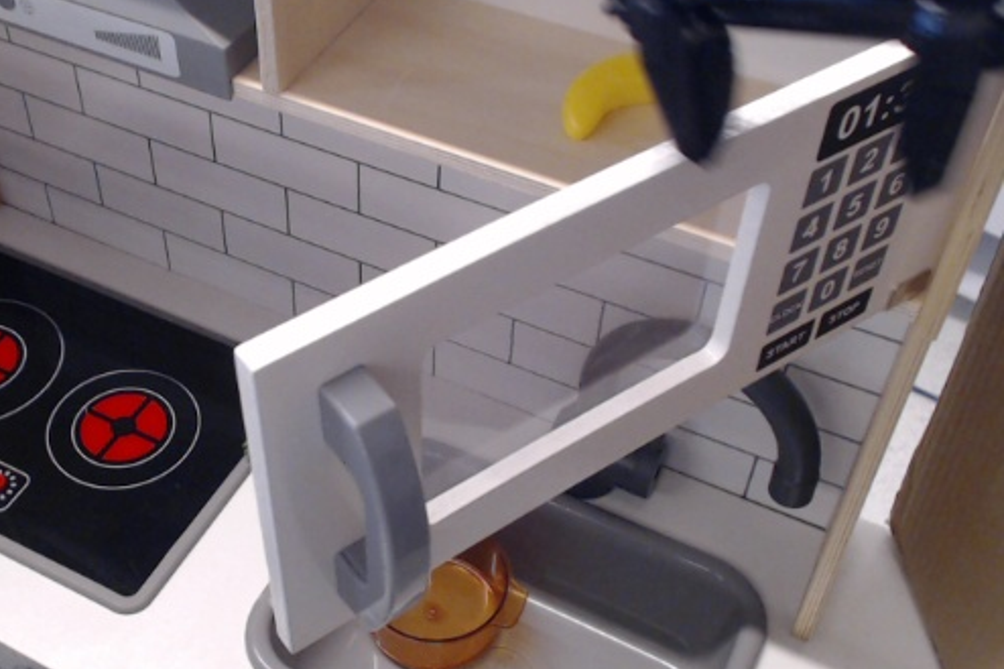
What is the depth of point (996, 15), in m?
0.261
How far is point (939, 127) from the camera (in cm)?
28.1
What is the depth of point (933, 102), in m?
0.276
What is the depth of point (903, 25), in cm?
27.7
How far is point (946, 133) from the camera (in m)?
0.281
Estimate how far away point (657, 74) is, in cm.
31.1
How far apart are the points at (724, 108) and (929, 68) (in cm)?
6.9
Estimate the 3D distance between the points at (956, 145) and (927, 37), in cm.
3.0
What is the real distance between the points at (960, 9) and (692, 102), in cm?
6.6
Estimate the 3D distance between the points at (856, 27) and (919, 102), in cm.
2.2
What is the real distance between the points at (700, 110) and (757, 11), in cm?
3.2
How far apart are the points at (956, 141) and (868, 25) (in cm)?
3.3
